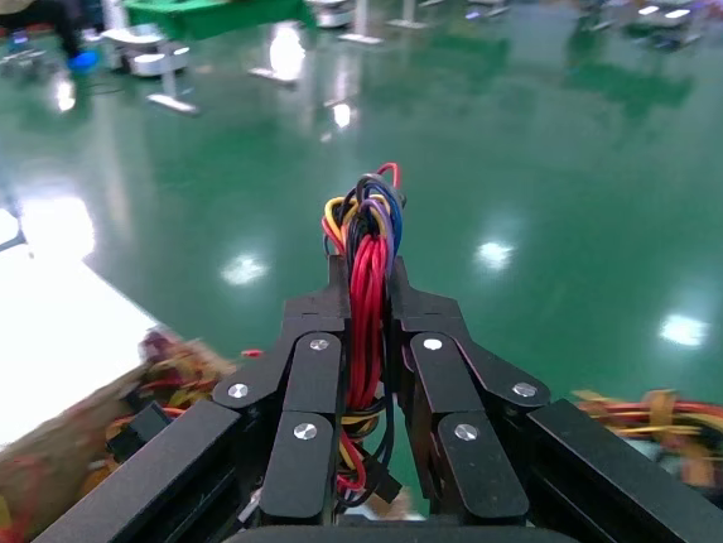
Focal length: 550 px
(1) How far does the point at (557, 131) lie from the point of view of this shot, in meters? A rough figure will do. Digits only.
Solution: 3.0
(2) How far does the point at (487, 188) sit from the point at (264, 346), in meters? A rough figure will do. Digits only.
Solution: 1.3
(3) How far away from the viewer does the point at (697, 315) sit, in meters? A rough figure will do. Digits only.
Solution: 1.9
